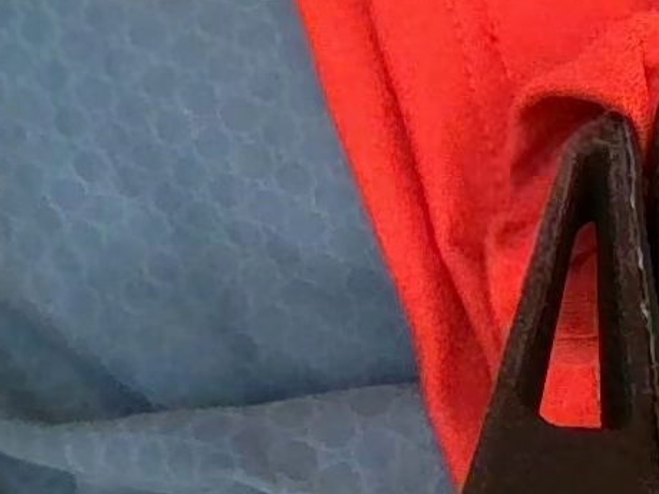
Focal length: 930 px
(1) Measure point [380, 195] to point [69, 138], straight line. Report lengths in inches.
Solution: 2.3 inches
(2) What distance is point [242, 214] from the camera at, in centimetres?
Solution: 18.4 centimetres
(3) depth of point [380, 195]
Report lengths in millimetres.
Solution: 172 millimetres
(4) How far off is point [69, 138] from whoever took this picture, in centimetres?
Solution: 18.8 centimetres
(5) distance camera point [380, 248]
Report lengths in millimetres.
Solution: 176 millimetres
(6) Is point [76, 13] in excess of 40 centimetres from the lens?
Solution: No
